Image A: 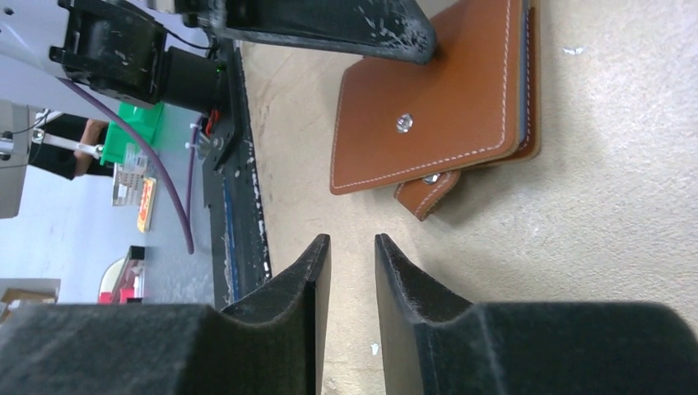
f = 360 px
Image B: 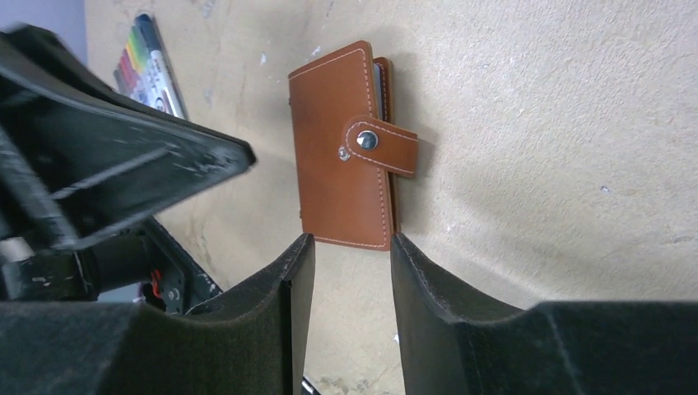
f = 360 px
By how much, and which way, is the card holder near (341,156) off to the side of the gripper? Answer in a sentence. To line the gripper up with the card holder near (341,156), it needs to move 0.6 cm to the left.
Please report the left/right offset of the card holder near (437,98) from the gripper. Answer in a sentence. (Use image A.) Compared with the fingertips, the card holder near (437,98) sits off to the side by 3.3 cm to the right.
